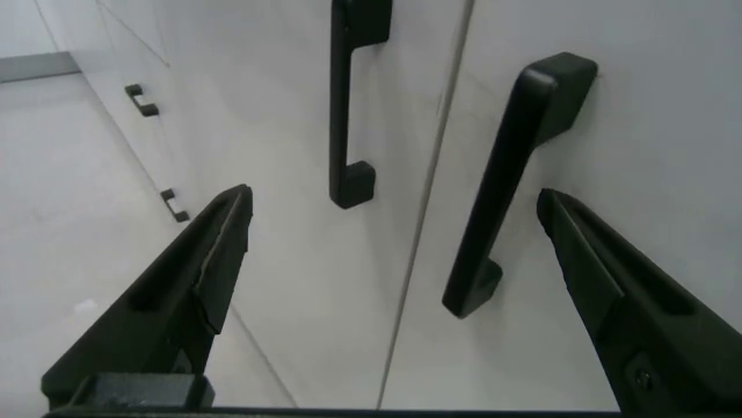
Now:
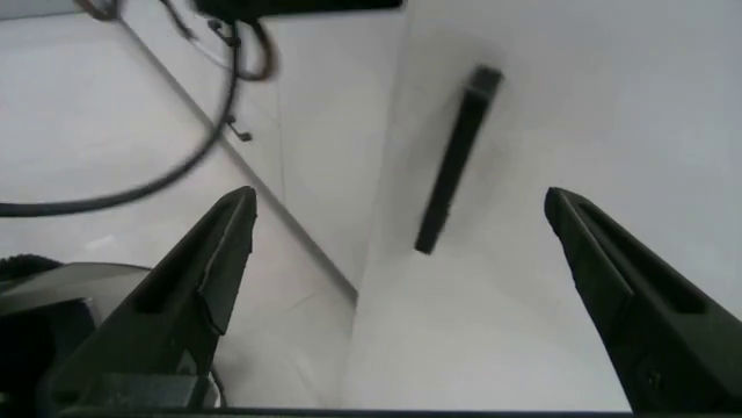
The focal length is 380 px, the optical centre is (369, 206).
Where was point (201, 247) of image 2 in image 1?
on the gripper
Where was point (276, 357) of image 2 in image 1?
out of view
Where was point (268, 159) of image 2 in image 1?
hidden
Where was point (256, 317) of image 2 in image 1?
out of view
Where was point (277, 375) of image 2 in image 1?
out of view
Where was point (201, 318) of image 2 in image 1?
on the gripper
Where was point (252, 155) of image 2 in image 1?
hidden
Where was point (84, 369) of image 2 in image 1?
on the gripper
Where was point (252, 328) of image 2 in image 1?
out of view
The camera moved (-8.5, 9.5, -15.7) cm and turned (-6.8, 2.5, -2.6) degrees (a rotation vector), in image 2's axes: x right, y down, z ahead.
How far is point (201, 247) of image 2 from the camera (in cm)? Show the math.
Same point in image 1: it moves with the camera, so can't triangulate
Depth by eye ≈ 9.1 cm
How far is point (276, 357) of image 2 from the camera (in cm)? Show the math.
Same point in image 1: out of view, so can't triangulate
Depth by eye ≈ 74.1 cm
